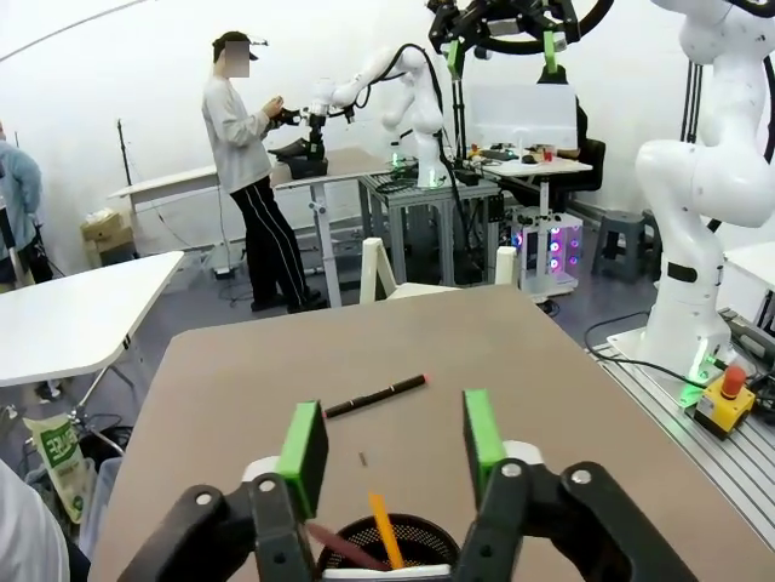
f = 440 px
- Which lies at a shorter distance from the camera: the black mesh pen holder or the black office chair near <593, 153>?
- The black mesh pen holder.
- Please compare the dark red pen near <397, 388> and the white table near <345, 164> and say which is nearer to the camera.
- The dark red pen.
